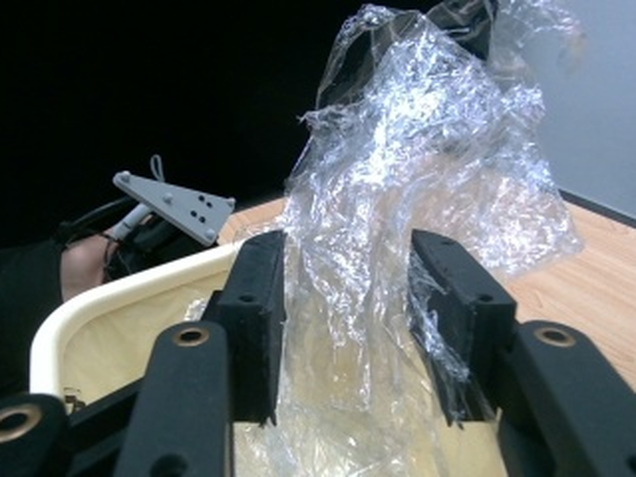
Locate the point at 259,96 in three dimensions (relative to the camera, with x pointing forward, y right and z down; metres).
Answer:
(1.057, -0.144, -0.349)

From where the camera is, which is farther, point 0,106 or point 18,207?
point 18,207

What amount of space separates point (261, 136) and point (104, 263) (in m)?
0.860

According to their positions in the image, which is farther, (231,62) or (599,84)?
(599,84)

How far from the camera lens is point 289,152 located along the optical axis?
117.7cm

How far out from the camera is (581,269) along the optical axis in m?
0.420

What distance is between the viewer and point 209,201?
317 mm

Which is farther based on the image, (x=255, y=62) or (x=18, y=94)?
(x=255, y=62)

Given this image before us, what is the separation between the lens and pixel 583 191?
155.1 cm

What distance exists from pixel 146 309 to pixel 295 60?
0.959m

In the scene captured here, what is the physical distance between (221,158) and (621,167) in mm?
1282

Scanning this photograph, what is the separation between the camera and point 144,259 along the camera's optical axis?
298 mm

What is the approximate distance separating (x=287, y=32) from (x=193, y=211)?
0.863m

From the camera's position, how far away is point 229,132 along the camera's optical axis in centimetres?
105.4

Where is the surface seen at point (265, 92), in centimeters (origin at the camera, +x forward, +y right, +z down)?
(106.0, -12.9, -36.0)

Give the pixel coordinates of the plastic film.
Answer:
(428, 140)

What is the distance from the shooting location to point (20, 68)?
2.474 ft

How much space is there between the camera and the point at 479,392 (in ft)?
0.247
